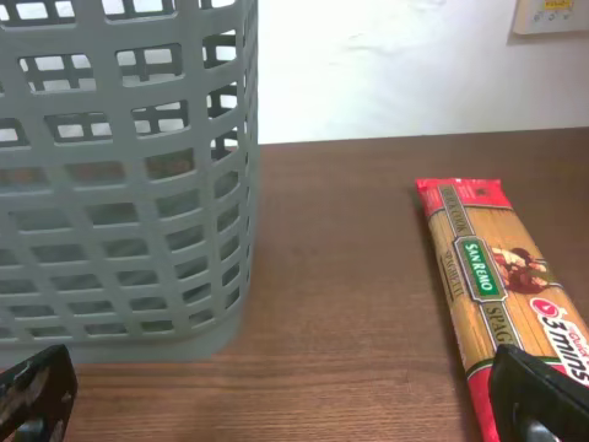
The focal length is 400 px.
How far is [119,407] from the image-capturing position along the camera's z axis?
258 mm

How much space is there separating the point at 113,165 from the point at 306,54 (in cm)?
42.6

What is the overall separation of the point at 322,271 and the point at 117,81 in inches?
9.86

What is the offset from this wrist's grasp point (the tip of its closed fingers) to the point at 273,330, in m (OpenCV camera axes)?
(-0.014, 0.050, 0.212)

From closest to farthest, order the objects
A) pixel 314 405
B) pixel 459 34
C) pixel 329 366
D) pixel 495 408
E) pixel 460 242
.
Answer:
pixel 495 408
pixel 314 405
pixel 329 366
pixel 460 242
pixel 459 34

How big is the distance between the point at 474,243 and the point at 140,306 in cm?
26.7

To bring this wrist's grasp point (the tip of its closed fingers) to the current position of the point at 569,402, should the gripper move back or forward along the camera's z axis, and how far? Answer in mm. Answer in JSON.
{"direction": "back", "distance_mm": 27}

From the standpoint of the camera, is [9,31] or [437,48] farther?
[437,48]

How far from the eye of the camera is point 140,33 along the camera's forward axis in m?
0.15

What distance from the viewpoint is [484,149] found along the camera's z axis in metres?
0.57

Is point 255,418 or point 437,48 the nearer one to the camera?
point 255,418

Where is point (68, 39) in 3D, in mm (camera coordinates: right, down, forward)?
(-83, -66, 142)

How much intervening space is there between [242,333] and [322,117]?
15.41 inches

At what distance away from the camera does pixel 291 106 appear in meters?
0.59

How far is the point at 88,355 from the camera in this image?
0.28 m

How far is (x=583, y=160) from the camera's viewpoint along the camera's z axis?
0.53 metres

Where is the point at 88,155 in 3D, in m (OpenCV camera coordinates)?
(-0.090, -0.029, 0.172)

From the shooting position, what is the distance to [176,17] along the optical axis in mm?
149

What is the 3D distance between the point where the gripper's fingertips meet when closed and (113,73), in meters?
0.13

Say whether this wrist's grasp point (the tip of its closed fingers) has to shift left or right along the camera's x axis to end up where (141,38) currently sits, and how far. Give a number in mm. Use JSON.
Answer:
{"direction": "left", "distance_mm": 55}

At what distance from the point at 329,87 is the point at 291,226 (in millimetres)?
256

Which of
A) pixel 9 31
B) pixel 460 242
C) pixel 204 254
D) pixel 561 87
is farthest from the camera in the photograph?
pixel 561 87

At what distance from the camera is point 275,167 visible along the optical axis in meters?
0.54

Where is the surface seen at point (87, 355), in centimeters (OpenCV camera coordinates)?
(-14.7, 9.6, 27.9)

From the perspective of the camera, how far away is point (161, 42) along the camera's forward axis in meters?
0.15

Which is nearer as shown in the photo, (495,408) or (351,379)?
(495,408)

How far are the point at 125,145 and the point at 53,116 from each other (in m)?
0.03
